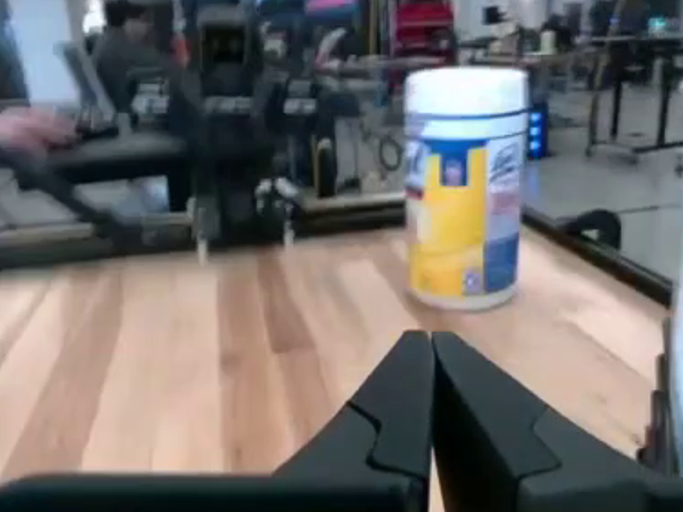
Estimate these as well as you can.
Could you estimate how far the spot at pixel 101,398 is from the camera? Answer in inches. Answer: 17.5 inches
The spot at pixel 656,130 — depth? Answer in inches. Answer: 185.4 inches
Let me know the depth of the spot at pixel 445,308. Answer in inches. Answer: 21.8 inches
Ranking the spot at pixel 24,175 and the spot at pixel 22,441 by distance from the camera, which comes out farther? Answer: the spot at pixel 24,175
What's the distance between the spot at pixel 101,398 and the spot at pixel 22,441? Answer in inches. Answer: 2.3 inches
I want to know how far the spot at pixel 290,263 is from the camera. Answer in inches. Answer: 26.9 inches
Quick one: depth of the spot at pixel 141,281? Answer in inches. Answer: 25.5 inches
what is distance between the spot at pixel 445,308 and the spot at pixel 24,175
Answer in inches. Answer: 20.3 inches
